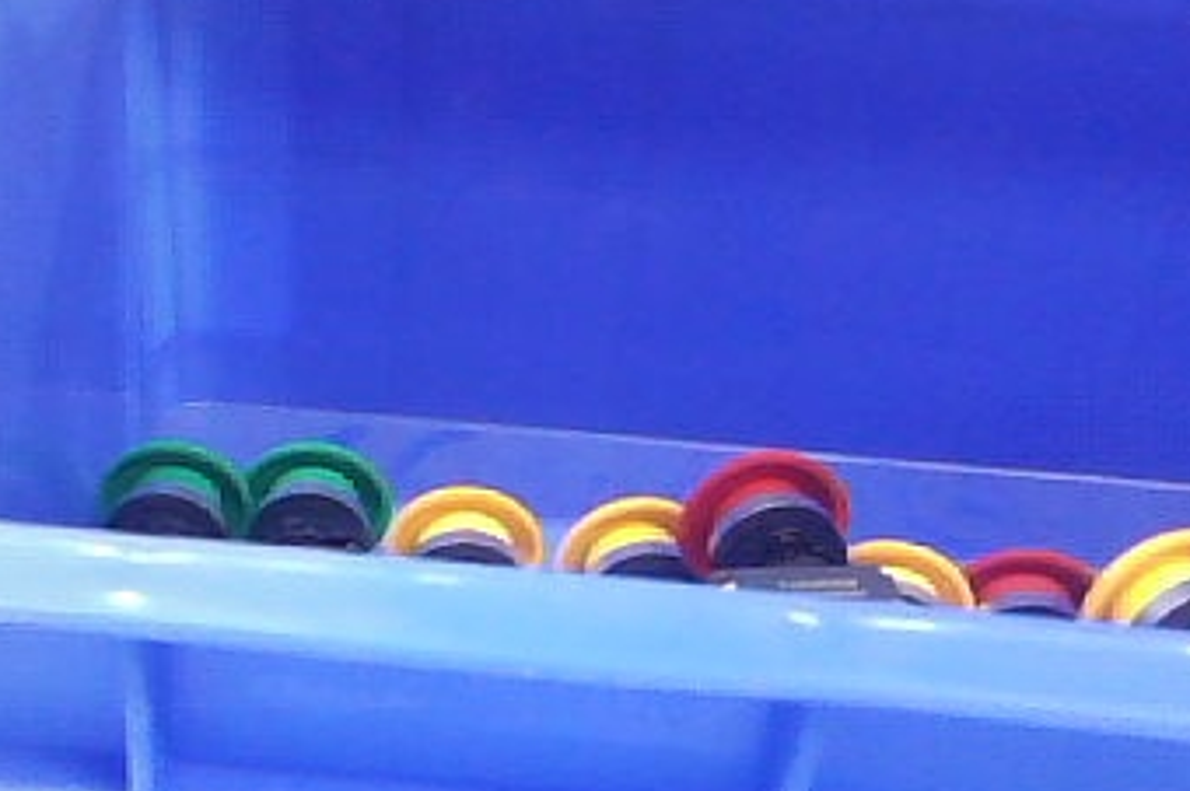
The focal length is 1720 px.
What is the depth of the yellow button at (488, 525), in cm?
40.6
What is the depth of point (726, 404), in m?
0.488
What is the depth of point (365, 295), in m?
0.477
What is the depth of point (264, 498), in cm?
42.2
